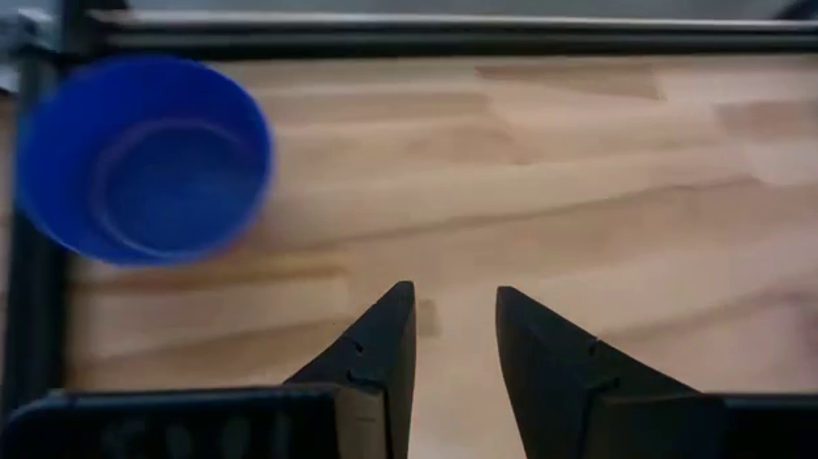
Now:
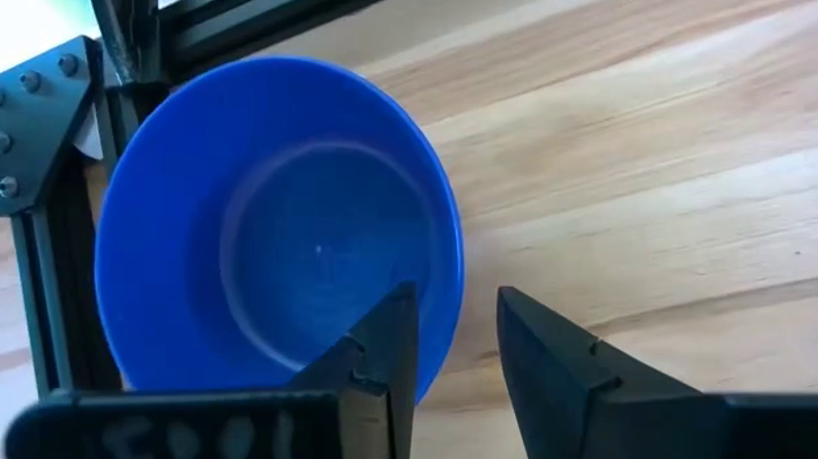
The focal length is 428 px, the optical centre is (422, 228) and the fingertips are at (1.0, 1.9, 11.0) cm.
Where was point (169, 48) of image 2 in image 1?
[99, 39]
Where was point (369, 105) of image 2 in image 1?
[239, 103]
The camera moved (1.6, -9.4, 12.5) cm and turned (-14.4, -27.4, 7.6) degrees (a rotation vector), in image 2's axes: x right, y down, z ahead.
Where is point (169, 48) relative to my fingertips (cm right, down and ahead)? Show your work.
Same point in image 1: (99, 39)
Lens distortion: small
With the camera's turn undone = (99, 39) rotated by (14.4, 27.4, -7.6) degrees = (304, -17)
Parallax in x = 304 - 169 = 135 px
Pixels from centre = 304 - 422 = -118 px
Depth = (focal length × move right - pixels from centre × move ahead) / parallax = (428 × 1.6 - (-118) × 12.5) / 135 = (684.8 - (-1475)) / 135 = 2159.8 / 135 = 16.0 cm
Right of the camera ≈ -9.6 cm
Down from the camera ≈ -6.9 cm
Offset = (right, down, depth) - fingertips = (-9.6, -6.9, 16.0) - (1.0, 1.9, 11.0) = (-10.6, -8.8, 5.0) cm
Is that point where the fingertips would close? no
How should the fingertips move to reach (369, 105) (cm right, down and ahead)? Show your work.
Same point in image 1: (239, 103)
Lens distortion: small
With the camera's turn undone = (239, 103) rotated by (14.4, 27.4, -7.6) degrees = (425, 5)
Parallax in y = 5 - 105 = -100 px
Pixels from centre = 5 - 228 = -223 px
Depth = (focal length × move down - pixels from centre × move ahead) / parallax = (428 × (-9.4) - (-223) × 12.5) / (-100) = (-4023.2 - (-2787.5)) / (-100) = -1235.7 / (-100) = 12.4 cm
Right of the camera = (x - centre x) × depth / focal length = (369 - 422) × 12.4 / 428 = -1.5 cm
Down from the camera = (y - centre y) × depth / focal length = (105 - 228) × 12.4 / 428 = -3.6 cm
Offset = (right, down, depth) - fingertips = (-1.5, -3.6, 12.4) - (1.0, 1.9, 11.0) = (-2.5, -5.5, 1.4) cm
Is that point where the fingertips would close? no
